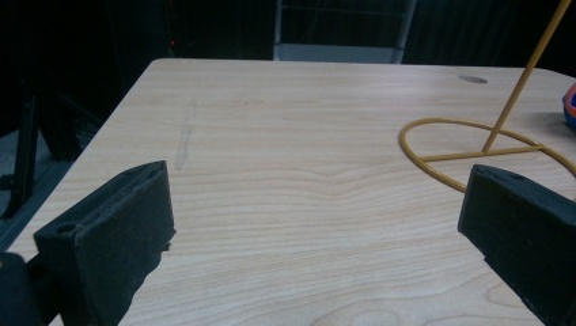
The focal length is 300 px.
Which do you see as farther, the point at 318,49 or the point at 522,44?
the point at 318,49

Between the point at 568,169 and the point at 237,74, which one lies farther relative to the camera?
the point at 237,74

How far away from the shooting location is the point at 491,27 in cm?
210.0

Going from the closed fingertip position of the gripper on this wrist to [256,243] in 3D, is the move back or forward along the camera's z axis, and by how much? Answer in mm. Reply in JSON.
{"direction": "forward", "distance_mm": 62}

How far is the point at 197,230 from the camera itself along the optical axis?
181mm

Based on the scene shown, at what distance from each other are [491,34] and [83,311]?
275.0cm

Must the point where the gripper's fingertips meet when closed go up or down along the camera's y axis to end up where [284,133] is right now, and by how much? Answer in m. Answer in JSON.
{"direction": "up", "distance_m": 0.036}

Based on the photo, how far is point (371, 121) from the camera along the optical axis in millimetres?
334

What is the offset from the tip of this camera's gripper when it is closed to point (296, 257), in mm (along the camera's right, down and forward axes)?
(-5, 47, 56)

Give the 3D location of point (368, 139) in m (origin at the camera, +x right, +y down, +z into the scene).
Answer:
(0.083, -0.024, 0.297)

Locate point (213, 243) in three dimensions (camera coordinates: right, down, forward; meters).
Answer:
(-0.043, 0.048, 0.173)

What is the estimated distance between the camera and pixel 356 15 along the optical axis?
1770 mm

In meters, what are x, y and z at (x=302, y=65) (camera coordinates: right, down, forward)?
(0.027, -0.171, 0.518)

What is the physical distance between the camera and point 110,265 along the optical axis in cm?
6.2

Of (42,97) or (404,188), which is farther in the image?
(42,97)

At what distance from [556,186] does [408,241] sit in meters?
0.17

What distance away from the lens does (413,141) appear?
299 millimetres

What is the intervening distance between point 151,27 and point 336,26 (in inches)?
41.71

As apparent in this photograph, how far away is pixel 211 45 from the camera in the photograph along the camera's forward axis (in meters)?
1.71

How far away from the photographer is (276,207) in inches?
8.01

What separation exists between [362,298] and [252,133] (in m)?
0.19

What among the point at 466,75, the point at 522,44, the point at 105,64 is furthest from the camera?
the point at 522,44

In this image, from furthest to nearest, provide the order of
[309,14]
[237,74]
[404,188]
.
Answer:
[309,14] > [237,74] > [404,188]

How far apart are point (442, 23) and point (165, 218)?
2506 millimetres

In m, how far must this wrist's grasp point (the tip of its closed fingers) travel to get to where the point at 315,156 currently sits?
0.15

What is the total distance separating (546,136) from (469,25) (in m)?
2.27

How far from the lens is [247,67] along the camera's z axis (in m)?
0.49
